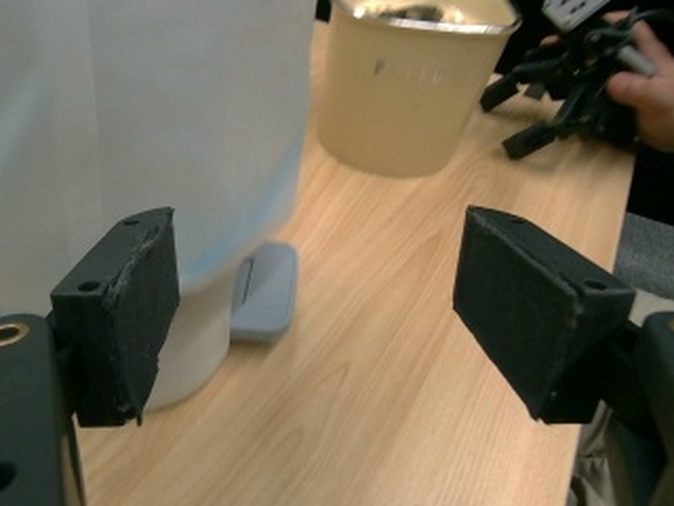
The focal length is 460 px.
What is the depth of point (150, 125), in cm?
11.4
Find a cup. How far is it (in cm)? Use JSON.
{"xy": [411, 51], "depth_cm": 32.2}
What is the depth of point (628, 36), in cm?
37.3
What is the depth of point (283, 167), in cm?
18.1
